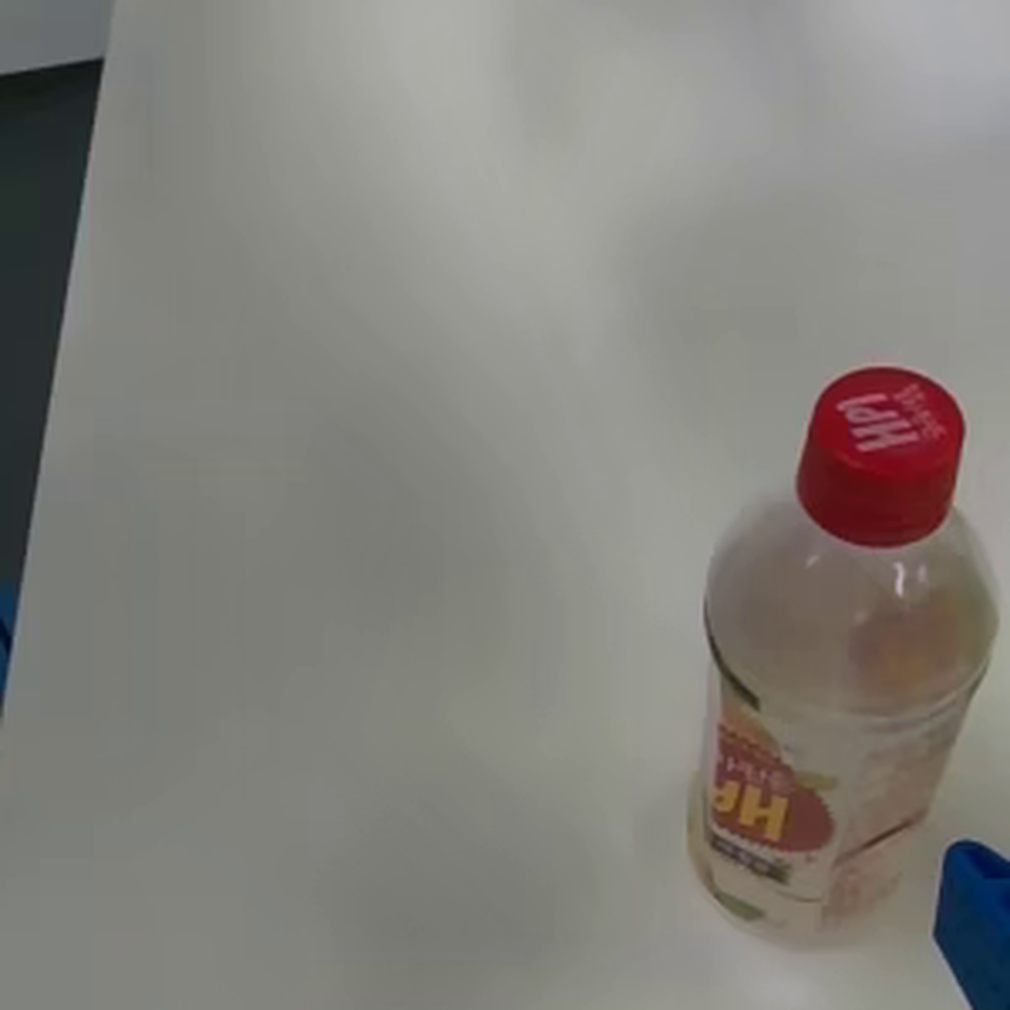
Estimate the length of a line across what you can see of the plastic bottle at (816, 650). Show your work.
Physical span ≈ 6.2 cm
Edge pixels: (708, 643), (987, 663)
Span in the image = √((987 − 708)² + (663 − 643)²) = 280 px
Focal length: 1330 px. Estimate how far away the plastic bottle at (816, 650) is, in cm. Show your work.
Depth = focal length × physical span / span in the image = 1330 × 6.2 / 280 = 29.4 cm
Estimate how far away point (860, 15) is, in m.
0.702
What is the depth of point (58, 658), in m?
0.495
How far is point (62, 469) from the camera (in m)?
0.551
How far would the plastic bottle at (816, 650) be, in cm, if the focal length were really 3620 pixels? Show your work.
Depth = focal length × physical span / span in the image = 3620 × 6.2 / 280 = 80.2 cm
